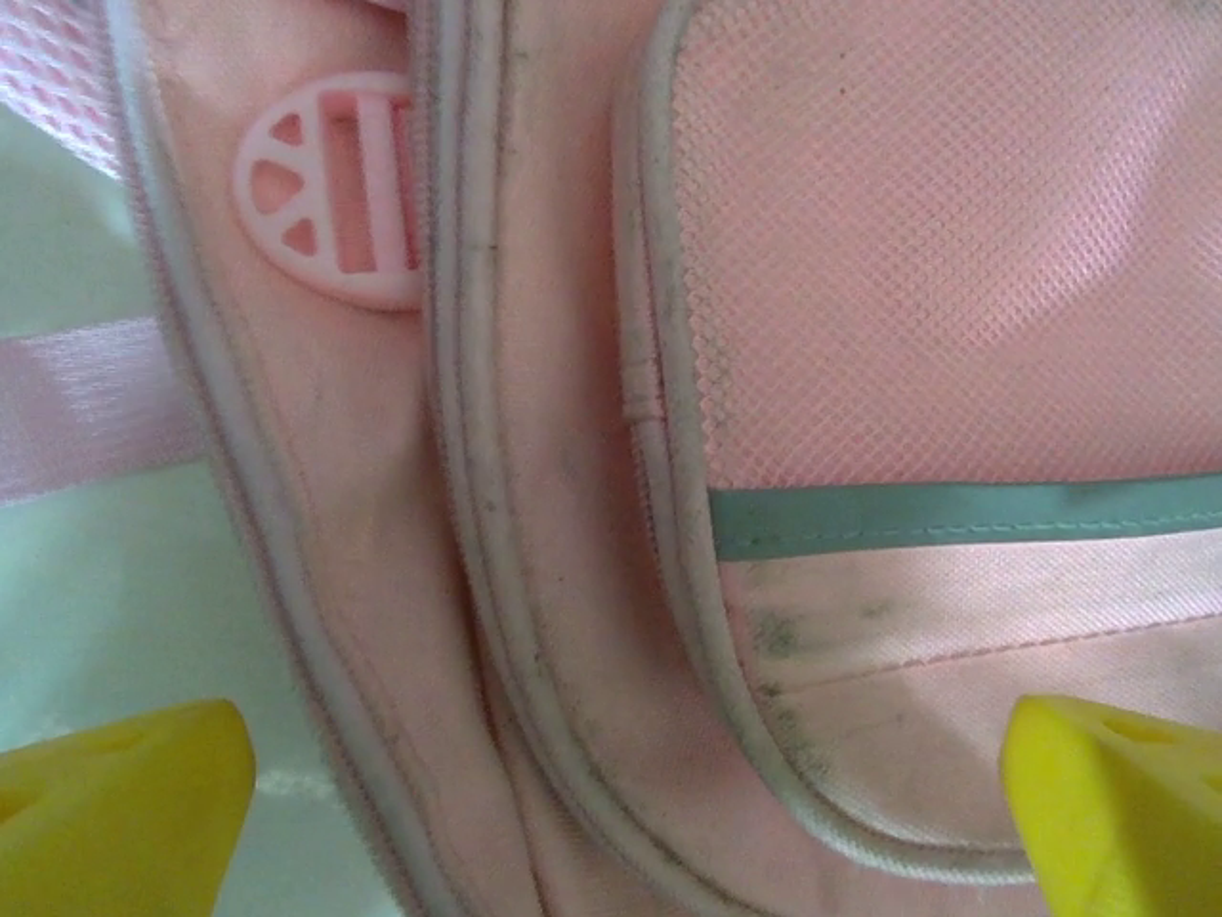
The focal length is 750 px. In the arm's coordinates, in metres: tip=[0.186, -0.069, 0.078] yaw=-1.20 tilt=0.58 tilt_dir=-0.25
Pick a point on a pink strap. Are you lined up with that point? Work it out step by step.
Pink strap: pixel (90, 396)
Where the gripper would land: (594, 702)
Error right in the image: about -0.073 m
Error up in the image: about 0.046 m
Image right, in the arm's axes = (cos(yaw), sin(yaw)) = (cos(-1.20), sin(-1.20)) = (0.362, -0.932)
Image up, in the arm's axes = (-sin(yaw), cos(yaw)) = (0.932, 0.362)
Move = error right * image right + error up * image up = -0.073 * (0.362, -0.932) + 0.046 * (0.932, 0.362) = (0.016, 0.085) m
New position = tip + move = (0.186, -0.069) + (0.016, 0.085) = (0.202, 0.016) m
Distance to move = sqrt(0.016^2 + 0.085^2) = 0.086 m
Lined up (within 0.02 m)? 0.086 >= 0.02, so no
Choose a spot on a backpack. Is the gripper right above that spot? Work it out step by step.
Backpack: pixel (902, 329)
Where the gripper would land: (594, 702)
Error right in the image: about 0.048 m
Error up in the image: about 0.053 m
Image right, in the arm's axes = (cos(yaw), sin(yaw)) = (cos(-1.20), sin(-1.20)) = (0.362, -0.932)
Image up, in the arm's axes = (-sin(yaw), cos(yaw)) = (0.932, 0.362)
Move = error right * image right + error up * image up = 0.048 * (0.362, -0.932) + 0.053 * (0.932, 0.362) = (0.067, -0.026) m
New position = tip + move = (0.186, -0.069) + (0.067, -0.026) = (0.253, -0.095) m
Distance to move = sqrt(0.067^2 + (-0.026)^2) = 0.072 m
Lined up (within 0.02 m)? 0.072 >= 0.02, so no
